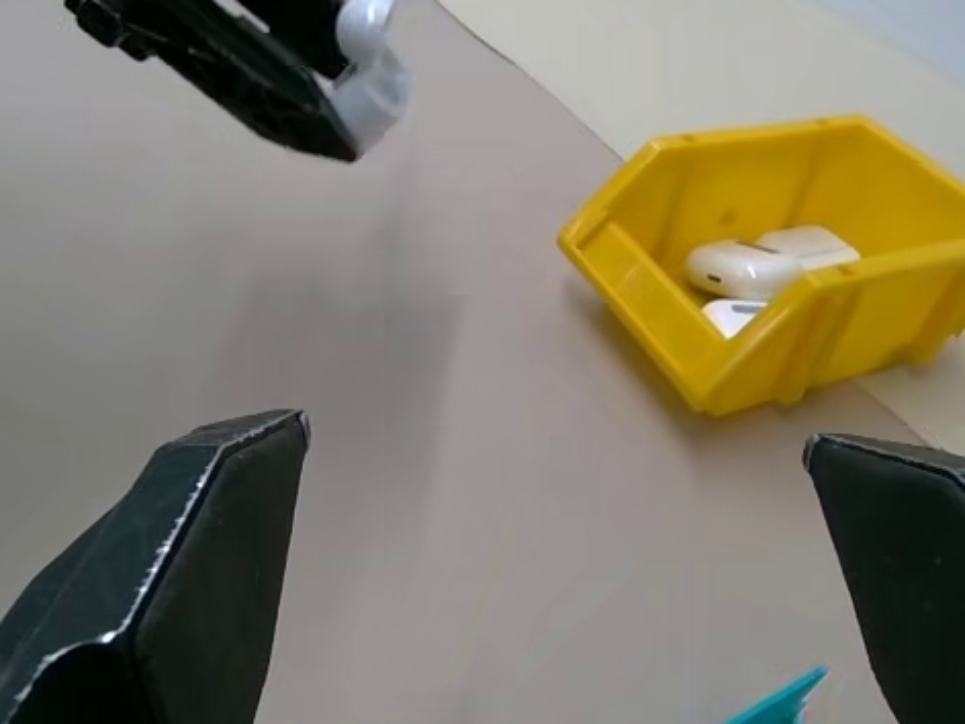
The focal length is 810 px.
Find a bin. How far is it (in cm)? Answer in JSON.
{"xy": [843, 322], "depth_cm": 31.6}
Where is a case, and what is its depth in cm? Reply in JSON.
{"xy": [375, 74], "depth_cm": 28.2}
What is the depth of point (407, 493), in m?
0.286
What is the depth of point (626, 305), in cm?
33.9
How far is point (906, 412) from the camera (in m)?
0.348
